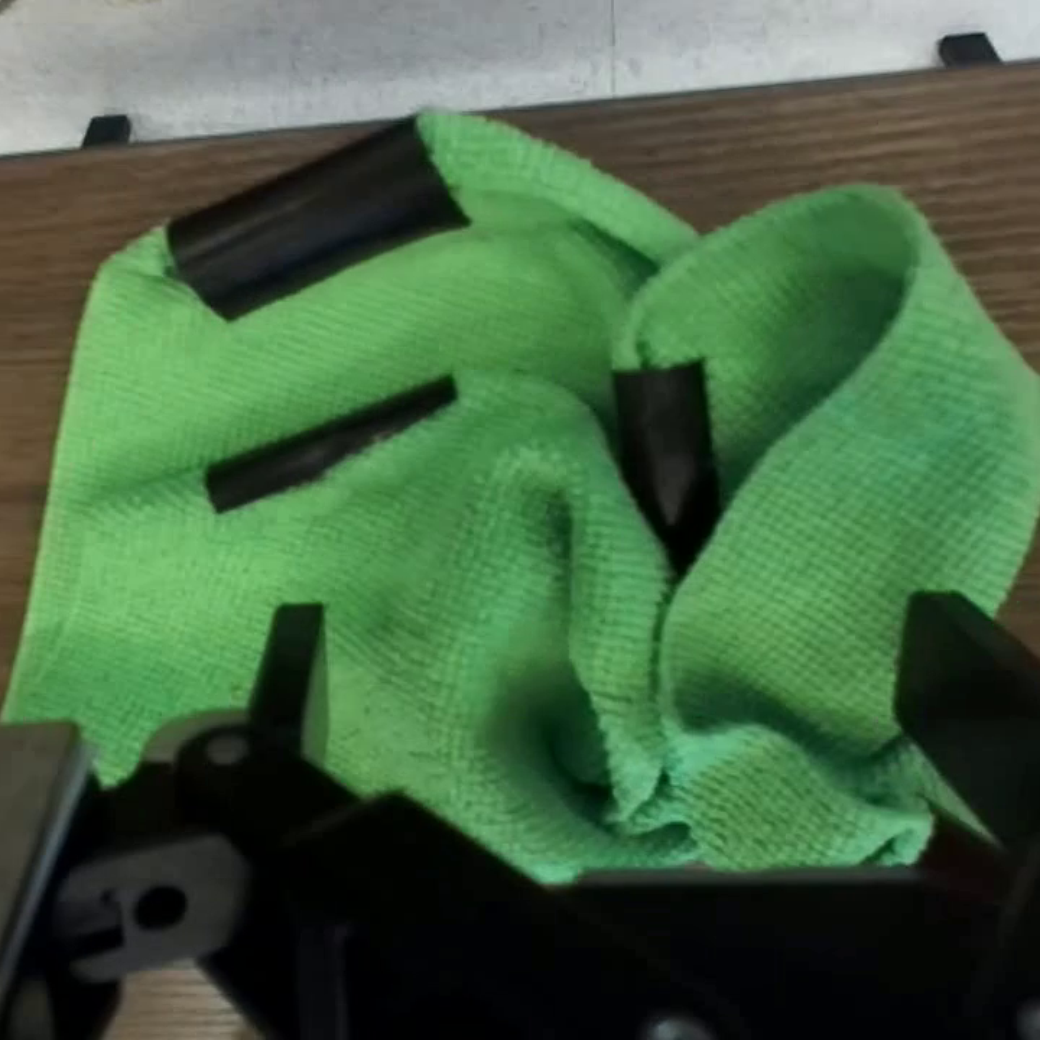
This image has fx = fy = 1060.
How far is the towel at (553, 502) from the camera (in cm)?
20.2
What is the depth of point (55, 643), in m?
0.23
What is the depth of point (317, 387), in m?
0.22
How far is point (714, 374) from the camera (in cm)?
19.8
